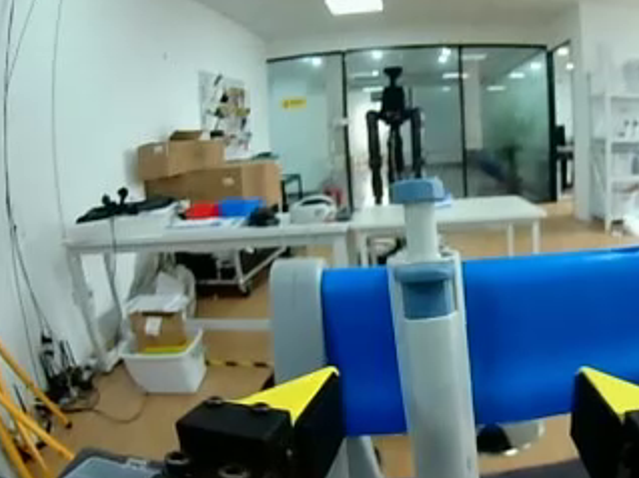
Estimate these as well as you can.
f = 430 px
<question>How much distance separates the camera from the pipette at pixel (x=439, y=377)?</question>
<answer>about 126 mm</answer>
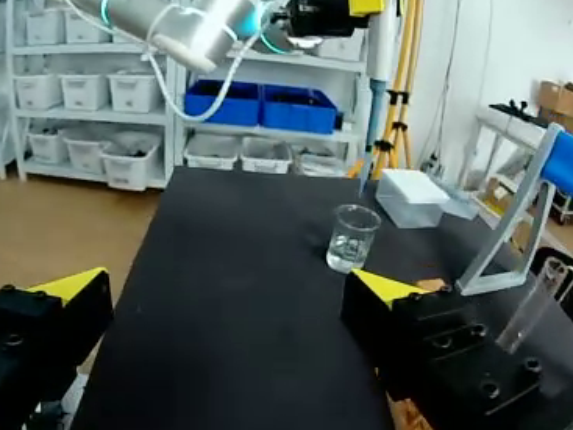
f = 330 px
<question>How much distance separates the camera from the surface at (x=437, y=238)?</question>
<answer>about 583 mm</answer>
